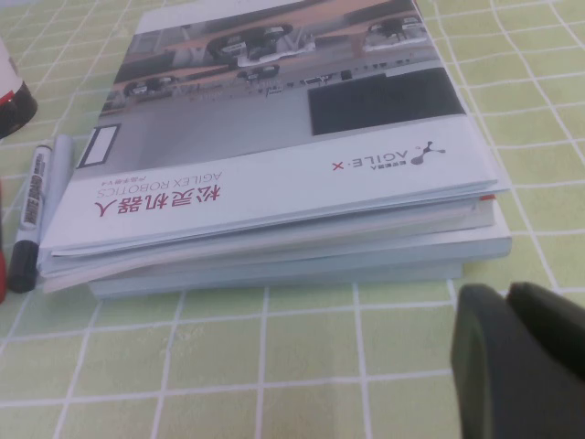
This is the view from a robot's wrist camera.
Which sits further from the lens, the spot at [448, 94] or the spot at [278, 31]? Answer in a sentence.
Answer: The spot at [278, 31] is more distant.
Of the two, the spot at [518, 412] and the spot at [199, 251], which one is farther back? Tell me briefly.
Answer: Looks like the spot at [199, 251].
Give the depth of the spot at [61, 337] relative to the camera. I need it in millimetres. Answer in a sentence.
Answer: It's about 301 mm away.
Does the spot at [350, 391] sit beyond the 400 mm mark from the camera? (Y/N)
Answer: N
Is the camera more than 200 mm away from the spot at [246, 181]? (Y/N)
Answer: Y
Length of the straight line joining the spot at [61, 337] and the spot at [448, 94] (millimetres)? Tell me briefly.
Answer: approx 244 mm
